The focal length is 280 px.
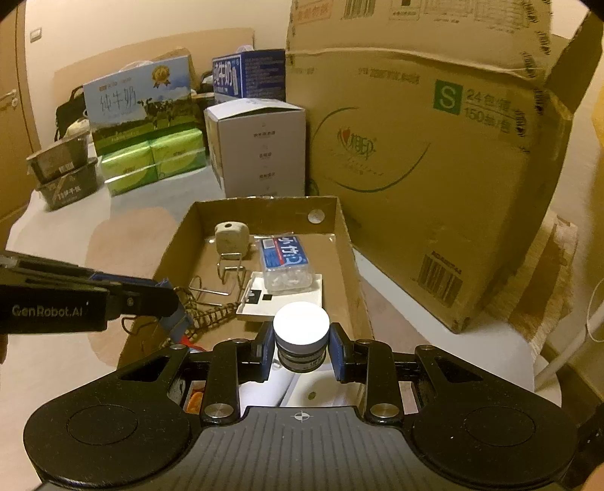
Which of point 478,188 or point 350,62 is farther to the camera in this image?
point 350,62

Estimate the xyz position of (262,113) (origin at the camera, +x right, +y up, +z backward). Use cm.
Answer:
(-5.5, 20.6, -35.3)

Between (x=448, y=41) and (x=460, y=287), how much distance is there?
24.1 centimetres

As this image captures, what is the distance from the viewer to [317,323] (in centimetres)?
13.0

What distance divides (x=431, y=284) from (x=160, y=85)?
695mm

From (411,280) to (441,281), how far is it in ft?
0.152

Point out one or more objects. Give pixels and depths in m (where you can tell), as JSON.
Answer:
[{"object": "round white-lidded jar", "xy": [301, 334], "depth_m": 0.125}, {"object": "cardboard tray", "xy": [348, 264]}]

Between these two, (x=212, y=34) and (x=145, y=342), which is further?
(x=212, y=34)

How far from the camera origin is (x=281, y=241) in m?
0.362

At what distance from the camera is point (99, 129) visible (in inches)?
19.54

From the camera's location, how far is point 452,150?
8.35 inches

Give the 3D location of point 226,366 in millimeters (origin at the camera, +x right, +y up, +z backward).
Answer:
(-22, -31, -78)

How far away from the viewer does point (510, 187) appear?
0.177 m

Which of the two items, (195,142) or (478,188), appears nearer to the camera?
(478,188)

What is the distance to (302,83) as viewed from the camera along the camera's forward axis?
0.363 m

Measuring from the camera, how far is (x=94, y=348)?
26.3 cm

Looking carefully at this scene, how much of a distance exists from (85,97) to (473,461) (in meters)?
0.787

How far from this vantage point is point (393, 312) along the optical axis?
12.52 inches
